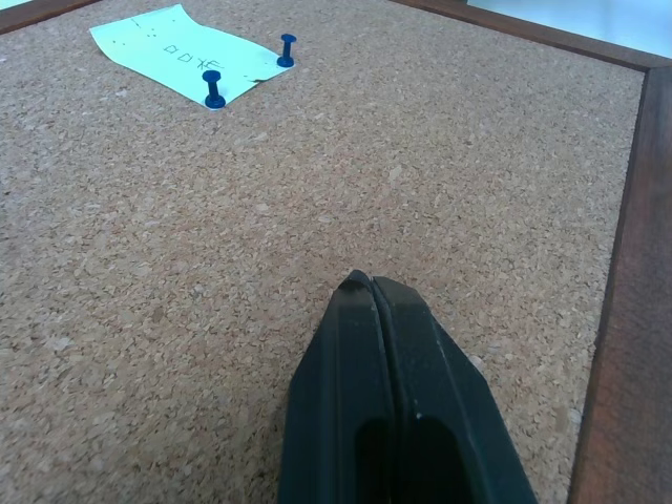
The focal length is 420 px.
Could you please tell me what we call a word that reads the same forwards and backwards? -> A palindrome
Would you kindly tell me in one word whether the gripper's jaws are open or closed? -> Closed
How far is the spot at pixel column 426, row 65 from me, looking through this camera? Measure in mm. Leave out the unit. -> 191
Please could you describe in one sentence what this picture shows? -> A corkboard with a brown frame holds a pale green paper note with two blue pushpins, while a dark gripper points toward the board from the bottom of the view.
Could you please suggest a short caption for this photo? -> A dark gripper hovers over a framed corkboard with a pinned note.
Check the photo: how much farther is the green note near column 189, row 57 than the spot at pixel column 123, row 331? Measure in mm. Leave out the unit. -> 84
